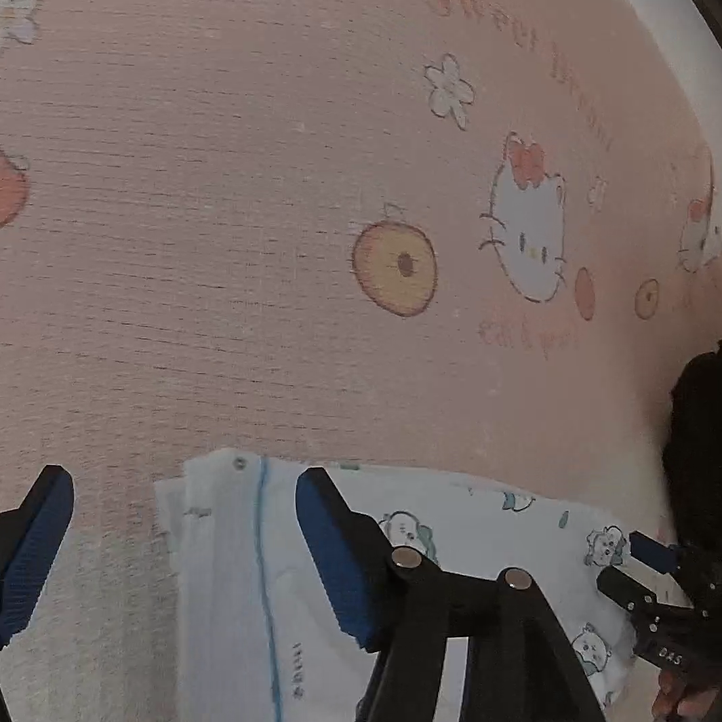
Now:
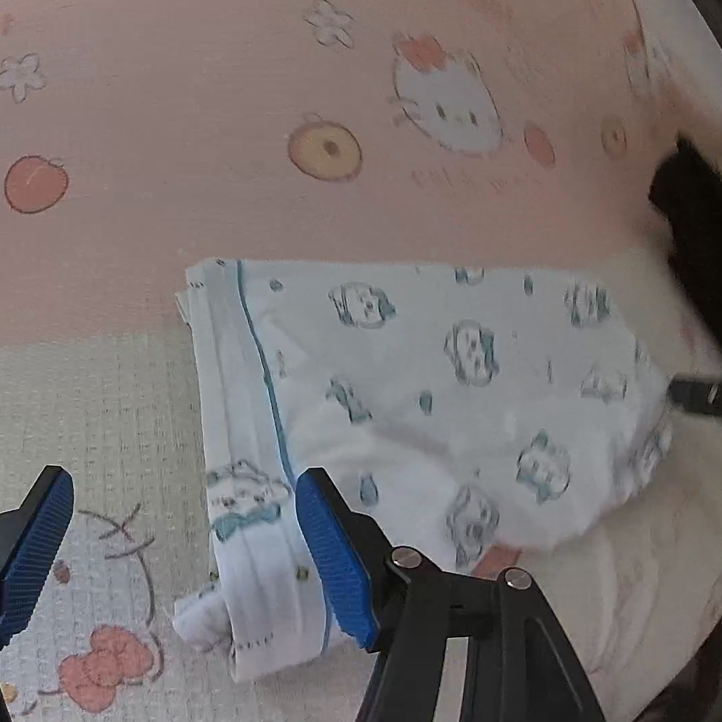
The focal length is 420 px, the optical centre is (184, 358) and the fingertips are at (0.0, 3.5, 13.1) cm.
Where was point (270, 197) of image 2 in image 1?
[315, 322]
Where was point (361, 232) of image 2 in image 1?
[411, 401]
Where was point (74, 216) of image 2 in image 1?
[22, 258]
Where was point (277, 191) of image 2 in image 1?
[326, 314]
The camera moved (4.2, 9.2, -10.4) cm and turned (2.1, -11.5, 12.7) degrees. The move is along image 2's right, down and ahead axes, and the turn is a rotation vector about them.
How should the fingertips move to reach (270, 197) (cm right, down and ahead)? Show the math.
Match in image 1: (315, 322)
Lens distortion: small
Corrected for the turn = (315, 322) rotated by (-2.1, 11.5, -12.7) degrees = (403, 295)
Parallax in x = 403 - 270 = 133 px
Pixels from centre = 403 - 184 = 219 px
Depth = (focal length × move right - pixels from centre × move ahead) / parallax = (420 × 4.2 - 219 × (-10.4)) / 133 = (1764 - (-2277.6)) / 133 = 4041.6 / 133 = 30.4 cm
Right of the camera ≈ 6.7 cm
Down from the camera ≈ -12.5 cm
Offset = (right, down, depth) - fingertips = (6.7, -12.5, 30.4) - (0.0, 3.5, 13.1) = (6.7, -16.0, 17.3) cm
Would closing now pinch that exact spot? no
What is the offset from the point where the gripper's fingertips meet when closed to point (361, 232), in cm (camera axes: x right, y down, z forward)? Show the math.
Match in image 1: (411, 401)
Lens distortion: significant, but it mostly cancels in the depth
Corrected for the turn = (411, 401) rotated by (-2.1, 11.5, -12.7) degrees = (542, 355)
Parallax in x = 542 - 361 = 181 px
Pixels from centre = 542 - 184 = 358 px
Depth = (focal length × move right - pixels from centre × move ahead) / parallax = (420 × 4.2 - 358 × (-10.4)) / 181 = (1764 - (-3723.2)) / 181 = 5487.2 / 181 = 30.3 cm
Right of the camera ≈ 14.2 cm
Down from the camera ≈ -10.1 cm
Offset = (right, down, depth) - fingertips = (14.2, -10.1, 30.3) - (0.0, 3.5, 13.1) = (14.2, -13.6, 17.2) cm
Would closing now pinch that exact spot? no
